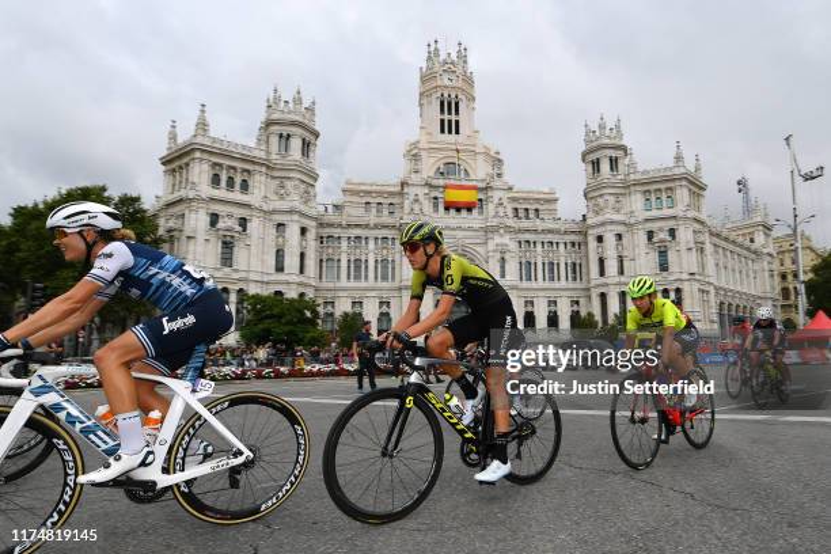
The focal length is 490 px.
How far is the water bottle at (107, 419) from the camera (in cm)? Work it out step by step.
Opposite edges: (98, 406), (116, 433)
Actual size ≈ 20.8 cm
Size in the image = √((116 − 98)² + (433 − 406)²) = 32 px
Distance = focal length × actual size / size in the image = 490 × 20.8 / 32 = 318.5 cm
